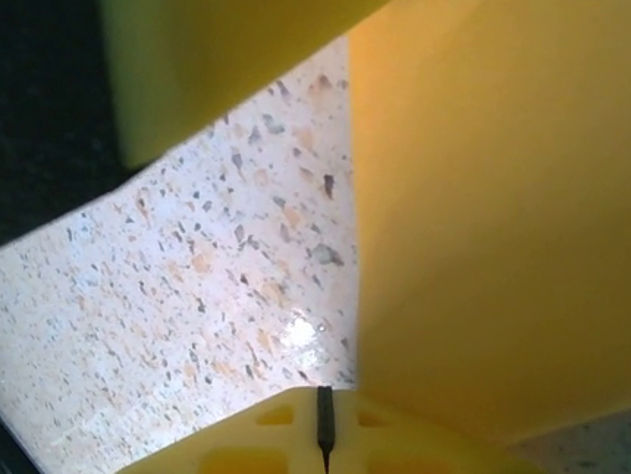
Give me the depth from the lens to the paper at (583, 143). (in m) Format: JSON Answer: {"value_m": 0.055}
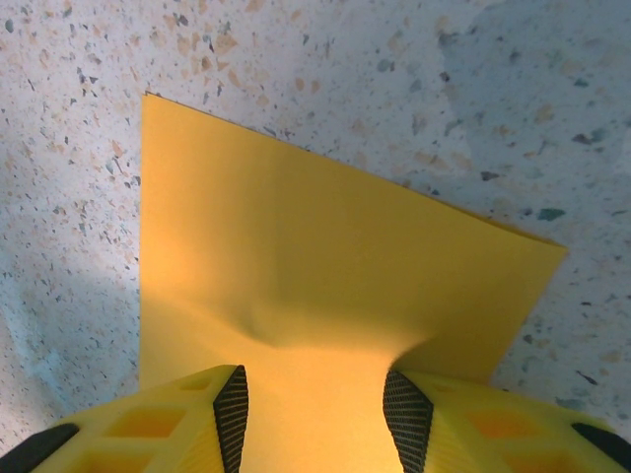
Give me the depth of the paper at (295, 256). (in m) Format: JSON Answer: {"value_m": 0.089}
